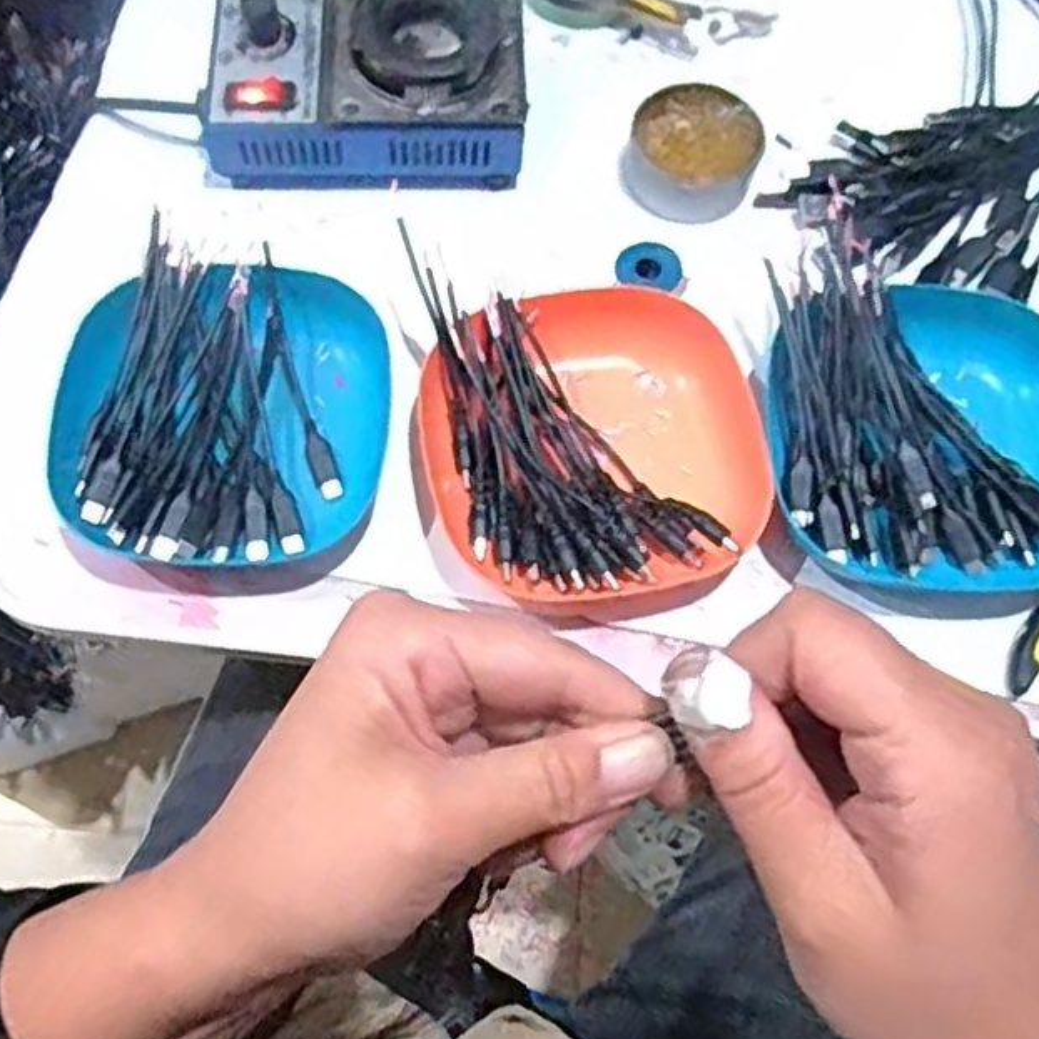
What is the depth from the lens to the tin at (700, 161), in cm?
51.0
